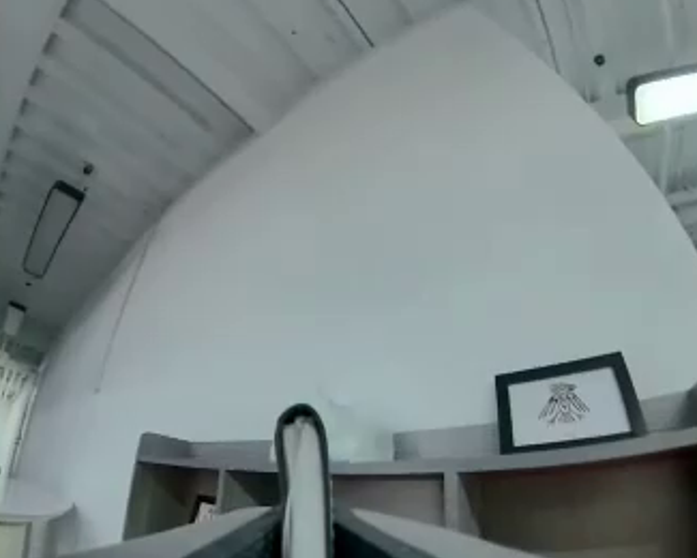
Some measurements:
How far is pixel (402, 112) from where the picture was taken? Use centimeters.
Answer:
87.5 centimeters
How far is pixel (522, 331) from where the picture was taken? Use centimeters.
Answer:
39.5 centimeters
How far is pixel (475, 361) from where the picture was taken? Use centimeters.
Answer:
40.6 centimeters
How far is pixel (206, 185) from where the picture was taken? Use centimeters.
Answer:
164.3 centimeters
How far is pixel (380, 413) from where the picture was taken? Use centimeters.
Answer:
43.6 centimeters
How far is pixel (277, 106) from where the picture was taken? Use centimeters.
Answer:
155.2 centimeters
